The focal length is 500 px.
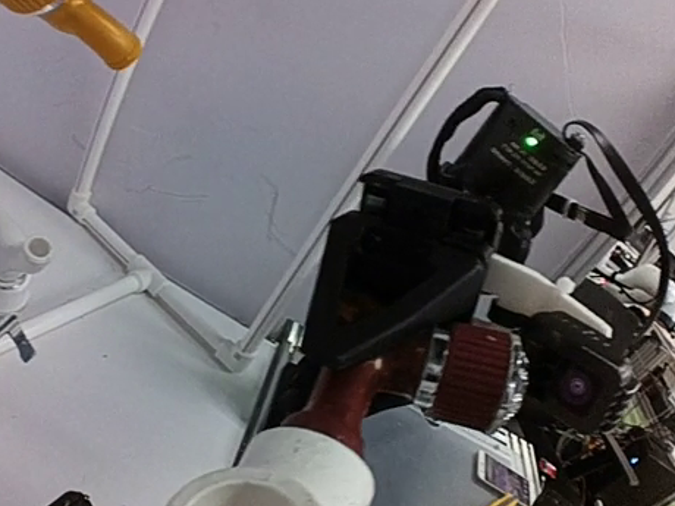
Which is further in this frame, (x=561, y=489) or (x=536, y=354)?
(x=561, y=489)

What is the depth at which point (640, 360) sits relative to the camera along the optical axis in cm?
251.6

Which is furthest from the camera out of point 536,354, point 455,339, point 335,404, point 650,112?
point 650,112

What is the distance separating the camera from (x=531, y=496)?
0.821 metres

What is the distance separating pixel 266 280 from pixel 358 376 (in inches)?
25.09

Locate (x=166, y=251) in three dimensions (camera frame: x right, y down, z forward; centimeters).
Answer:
(-27.7, -0.3, 77.8)

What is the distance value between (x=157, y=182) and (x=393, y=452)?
0.558 meters

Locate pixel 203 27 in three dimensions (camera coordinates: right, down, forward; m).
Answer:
(-0.180, -0.309, 0.617)

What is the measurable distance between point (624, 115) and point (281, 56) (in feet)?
1.559

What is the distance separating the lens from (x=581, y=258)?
2.261 feet

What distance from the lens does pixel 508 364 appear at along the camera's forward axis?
0.157 meters

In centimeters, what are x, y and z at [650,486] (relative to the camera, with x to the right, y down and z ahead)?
(167.6, 120.9, 209.1)

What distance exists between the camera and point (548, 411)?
0.187 meters

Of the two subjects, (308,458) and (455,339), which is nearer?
(308,458)

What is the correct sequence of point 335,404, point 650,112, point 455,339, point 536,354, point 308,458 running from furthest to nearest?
point 650,112 → point 536,354 → point 455,339 → point 335,404 → point 308,458

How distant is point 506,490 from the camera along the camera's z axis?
79.4 centimetres

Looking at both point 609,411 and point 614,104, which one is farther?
point 614,104

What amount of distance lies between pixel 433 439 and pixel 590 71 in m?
0.634

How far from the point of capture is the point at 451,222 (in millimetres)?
205

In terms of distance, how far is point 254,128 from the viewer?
67.6 cm

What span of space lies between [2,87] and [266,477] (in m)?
0.874

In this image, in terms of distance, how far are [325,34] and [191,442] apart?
0.542m

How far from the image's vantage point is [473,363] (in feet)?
0.523
